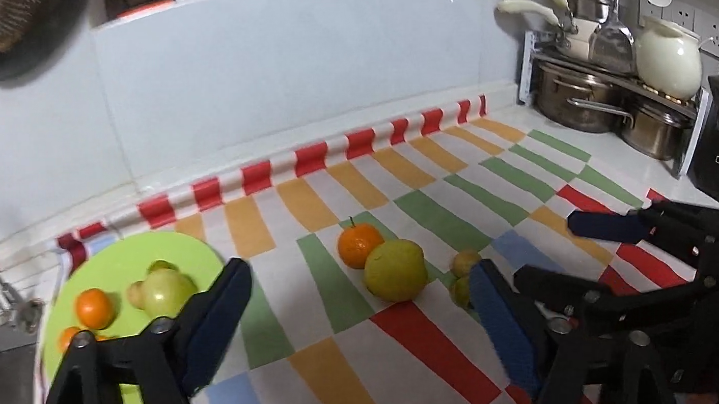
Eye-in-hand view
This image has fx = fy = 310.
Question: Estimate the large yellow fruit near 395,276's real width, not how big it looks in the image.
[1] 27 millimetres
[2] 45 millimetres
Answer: 2

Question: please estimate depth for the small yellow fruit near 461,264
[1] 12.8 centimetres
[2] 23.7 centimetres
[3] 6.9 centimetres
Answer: 2

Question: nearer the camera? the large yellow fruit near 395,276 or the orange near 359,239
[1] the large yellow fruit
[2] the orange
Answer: 1

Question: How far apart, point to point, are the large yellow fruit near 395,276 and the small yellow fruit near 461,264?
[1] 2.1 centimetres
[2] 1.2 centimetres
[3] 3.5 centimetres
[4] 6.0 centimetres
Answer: 4

